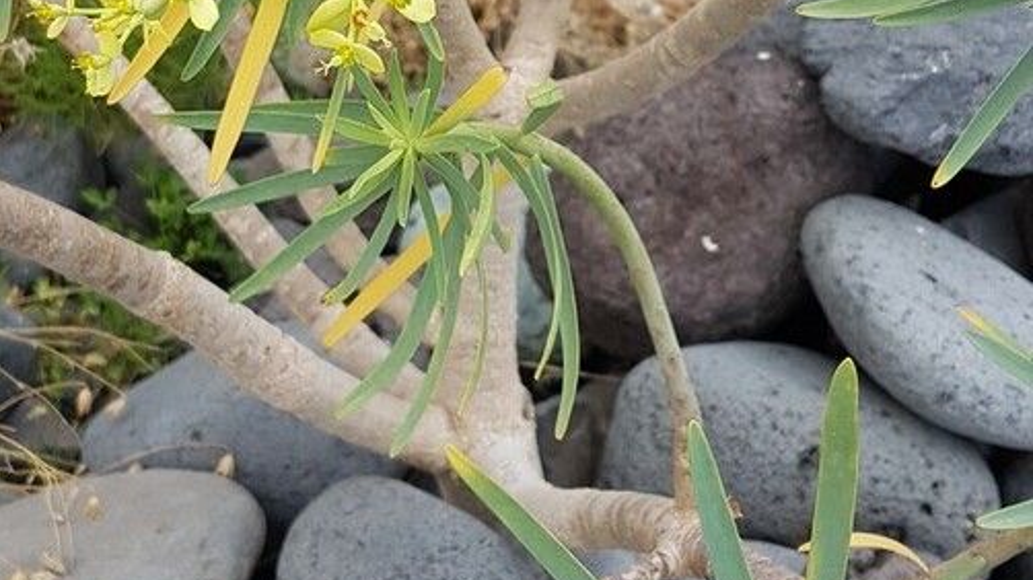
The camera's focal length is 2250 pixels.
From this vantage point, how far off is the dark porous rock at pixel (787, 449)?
931 mm.

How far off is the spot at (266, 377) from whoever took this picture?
824 mm.

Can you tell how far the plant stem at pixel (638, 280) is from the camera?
769 mm.

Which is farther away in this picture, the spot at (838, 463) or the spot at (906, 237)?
The spot at (906, 237).

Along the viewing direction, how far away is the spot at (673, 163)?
1077 mm.

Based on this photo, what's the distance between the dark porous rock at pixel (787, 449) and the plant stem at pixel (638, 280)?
199 mm.

